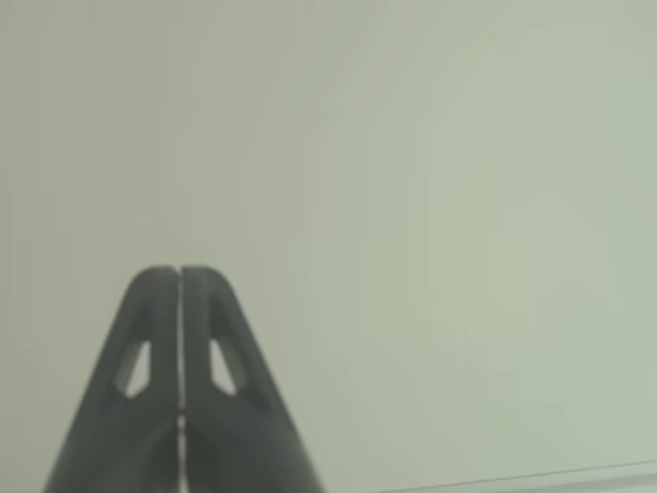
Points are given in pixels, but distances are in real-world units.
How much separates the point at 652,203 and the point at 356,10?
36.1cm

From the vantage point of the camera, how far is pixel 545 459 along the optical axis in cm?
99.8

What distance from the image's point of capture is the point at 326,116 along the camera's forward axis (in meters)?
0.697

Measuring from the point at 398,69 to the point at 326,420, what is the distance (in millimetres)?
411

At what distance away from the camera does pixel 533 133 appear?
2.455 ft

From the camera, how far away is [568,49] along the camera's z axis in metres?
0.709

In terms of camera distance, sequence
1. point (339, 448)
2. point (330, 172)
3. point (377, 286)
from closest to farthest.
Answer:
point (330, 172) < point (377, 286) < point (339, 448)

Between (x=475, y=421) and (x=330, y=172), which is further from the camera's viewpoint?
(x=475, y=421)

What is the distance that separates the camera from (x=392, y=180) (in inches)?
29.41

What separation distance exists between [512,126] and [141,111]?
32.9 cm

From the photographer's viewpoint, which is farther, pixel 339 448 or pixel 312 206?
pixel 339 448

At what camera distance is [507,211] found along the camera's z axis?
79.0 cm

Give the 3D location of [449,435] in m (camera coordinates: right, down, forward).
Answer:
(0.136, 0.216, 0.946)

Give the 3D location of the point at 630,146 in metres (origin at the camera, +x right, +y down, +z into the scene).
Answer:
(0.273, -0.092, 0.775)

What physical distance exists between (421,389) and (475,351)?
0.236ft

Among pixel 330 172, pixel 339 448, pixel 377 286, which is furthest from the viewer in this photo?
pixel 339 448

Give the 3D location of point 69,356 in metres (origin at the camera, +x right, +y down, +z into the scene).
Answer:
(-0.261, 0.114, 0.784)

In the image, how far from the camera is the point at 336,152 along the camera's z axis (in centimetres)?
71.9

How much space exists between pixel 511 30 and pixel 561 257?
0.252m

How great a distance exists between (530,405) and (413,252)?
0.268 metres

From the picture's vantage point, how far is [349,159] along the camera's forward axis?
72.6 cm

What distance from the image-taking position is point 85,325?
0.767 meters

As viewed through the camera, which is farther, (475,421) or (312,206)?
(475,421)
